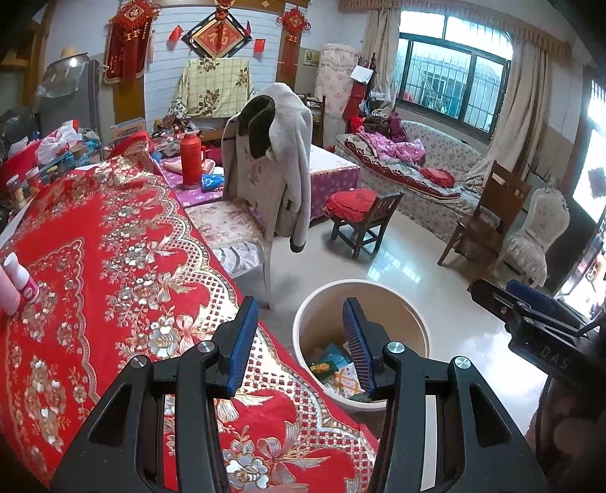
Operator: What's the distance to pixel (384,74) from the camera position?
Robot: 8.0 feet
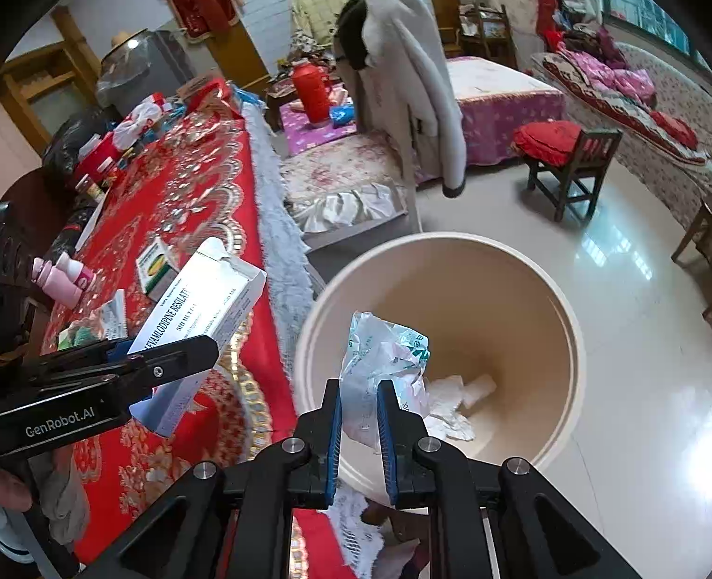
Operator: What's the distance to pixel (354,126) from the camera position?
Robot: 3.6 feet
